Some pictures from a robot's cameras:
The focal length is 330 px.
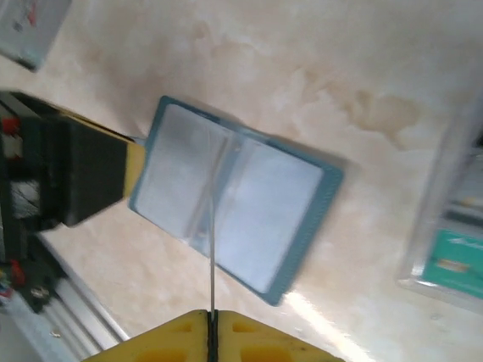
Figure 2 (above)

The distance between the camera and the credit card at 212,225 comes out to 0.251 meters.
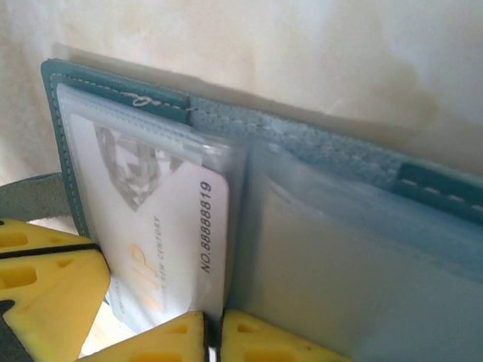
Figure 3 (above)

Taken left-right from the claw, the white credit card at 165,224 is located 0.012 meters to the left.
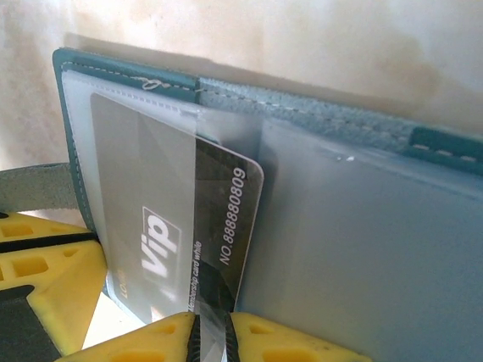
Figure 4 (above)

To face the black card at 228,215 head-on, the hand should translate 0.003 meters to the right and 0.037 meters up.
